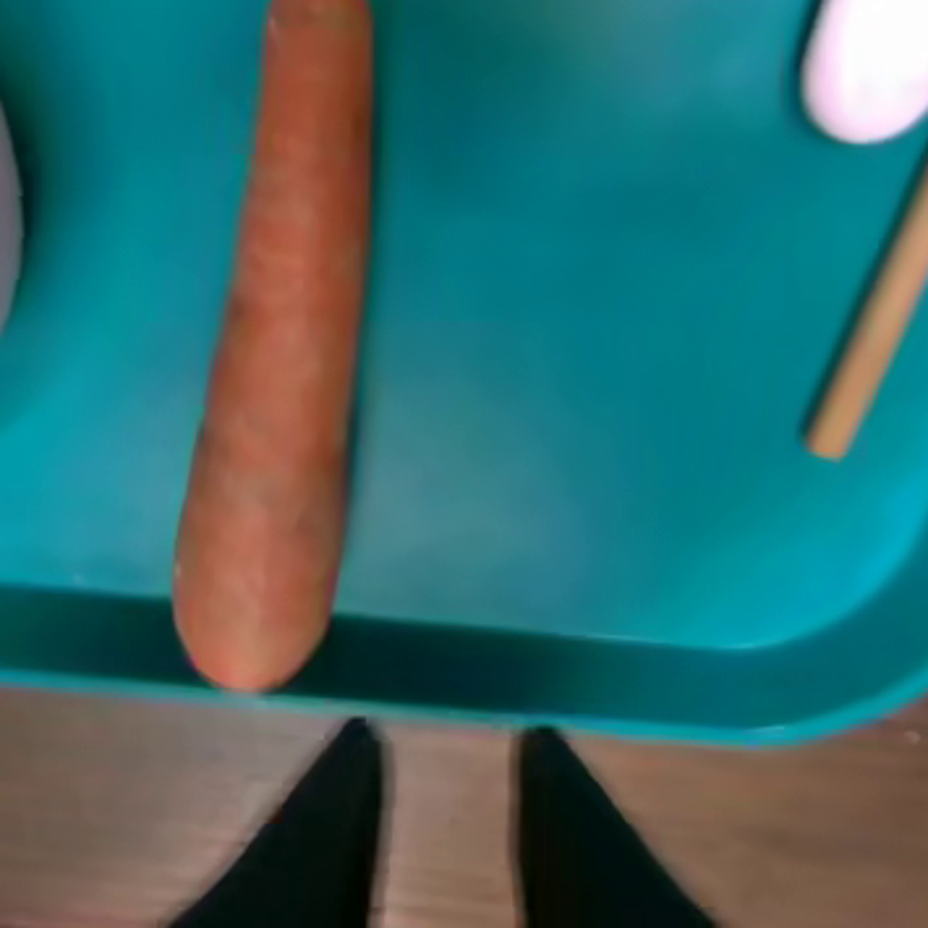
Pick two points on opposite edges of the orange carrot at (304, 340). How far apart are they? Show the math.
True size ≈ 2.1 cm
Edge pixels: (224, 330), (356, 347)
Size in the image = sqrt((356 - 224)^2 + (347 - 330)^2) = 133 px
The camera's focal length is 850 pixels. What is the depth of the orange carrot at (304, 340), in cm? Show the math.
Distance from the camera = focal length * true size / size in the image = 850 * 2.1 / 133 = 13.4 cm
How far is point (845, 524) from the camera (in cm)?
17.0
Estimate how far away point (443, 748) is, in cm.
20.1
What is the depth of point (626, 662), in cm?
18.2
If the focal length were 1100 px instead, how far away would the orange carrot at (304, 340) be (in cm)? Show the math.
Distance from the camera = focal length * true size / size in the image = 1100 * 2.1 / 133 = 17.4 cm
